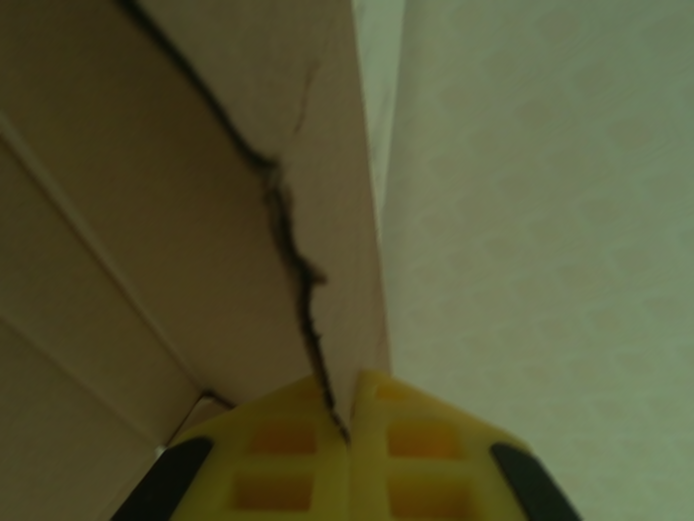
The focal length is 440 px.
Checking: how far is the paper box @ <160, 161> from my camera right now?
It's about 0.162 m away.
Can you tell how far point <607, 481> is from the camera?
I'd say 0.459 m.
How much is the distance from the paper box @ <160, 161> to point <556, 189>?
Roughly 0.319 m in a straight line.
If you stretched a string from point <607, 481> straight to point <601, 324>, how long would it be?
Just about 0.197 m.
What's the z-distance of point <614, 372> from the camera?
It's 0.401 m away.
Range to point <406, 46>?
Roughly 0.382 m.
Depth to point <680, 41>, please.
It's about 0.279 m away.
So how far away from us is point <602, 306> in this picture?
Approximately 0.381 m.
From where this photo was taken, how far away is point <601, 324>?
It's about 0.389 m away.
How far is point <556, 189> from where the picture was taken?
Roughly 0.363 m from the viewpoint.
